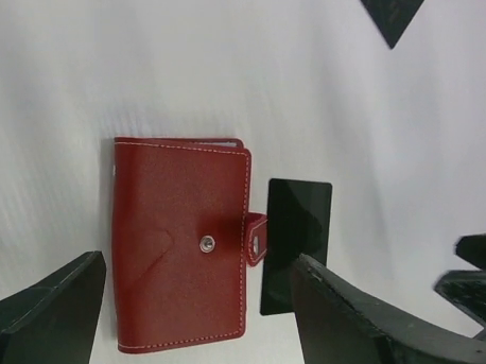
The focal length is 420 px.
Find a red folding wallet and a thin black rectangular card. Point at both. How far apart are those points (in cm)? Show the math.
Red folding wallet: pixel (185, 234), depth ≈ 20.9 cm
Thin black rectangular card: pixel (298, 204), depth ≈ 26.3 cm
Gap across the image ≈ 7.3 cm
Depth gap = 26.3 − 20.9 = 5.4 cm
Distance = √(gap across the image² + depth gap²) = √(7.3² + 5.4²) = 9.1 cm
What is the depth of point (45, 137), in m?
0.189
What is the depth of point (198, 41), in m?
0.222
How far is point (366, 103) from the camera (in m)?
0.285
